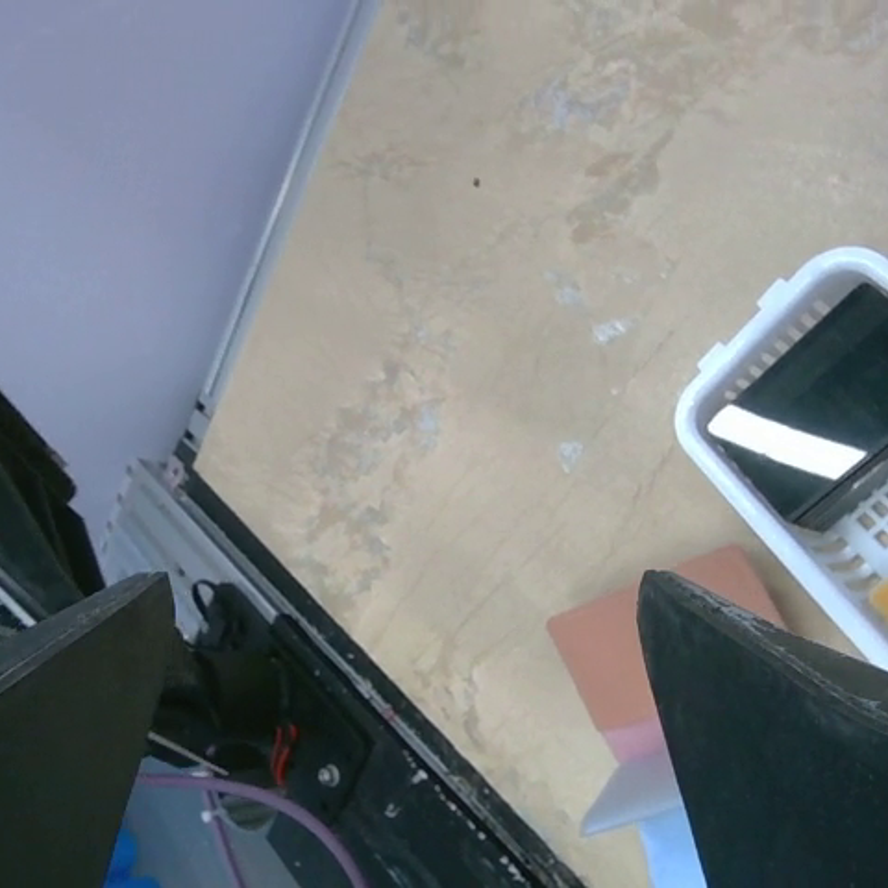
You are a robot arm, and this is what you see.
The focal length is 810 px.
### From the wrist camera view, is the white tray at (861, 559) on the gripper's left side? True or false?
false

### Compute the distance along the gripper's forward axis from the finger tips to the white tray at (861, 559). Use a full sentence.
Looking down the gripper's axis, the fingertips are behind the white tray at (861, 559) by 4 in.

